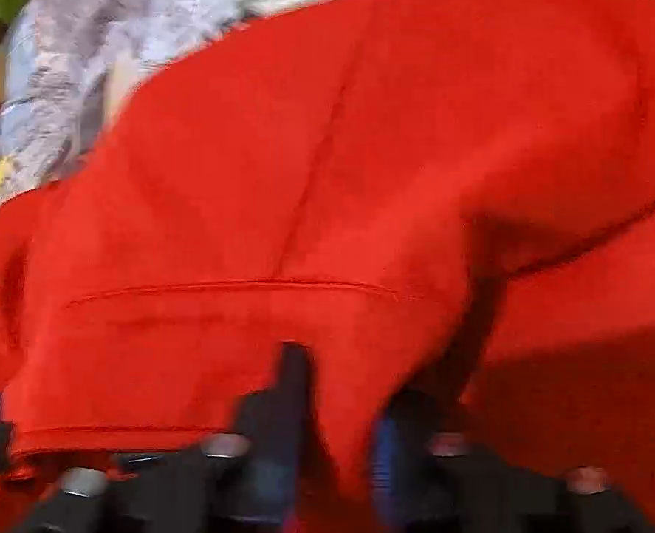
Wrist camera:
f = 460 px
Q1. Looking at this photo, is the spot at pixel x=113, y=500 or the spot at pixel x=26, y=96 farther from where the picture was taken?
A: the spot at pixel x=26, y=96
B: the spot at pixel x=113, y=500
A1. A: the spot at pixel x=26, y=96

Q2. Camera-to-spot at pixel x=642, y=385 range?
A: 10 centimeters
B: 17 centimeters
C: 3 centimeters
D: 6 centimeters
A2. A: 10 centimeters

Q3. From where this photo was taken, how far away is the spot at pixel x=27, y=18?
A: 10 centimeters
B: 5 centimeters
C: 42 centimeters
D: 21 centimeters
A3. C: 42 centimeters

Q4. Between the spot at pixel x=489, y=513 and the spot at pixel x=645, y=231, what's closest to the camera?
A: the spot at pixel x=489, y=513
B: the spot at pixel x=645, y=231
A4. A: the spot at pixel x=489, y=513

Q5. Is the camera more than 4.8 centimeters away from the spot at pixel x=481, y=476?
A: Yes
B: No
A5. A: Yes

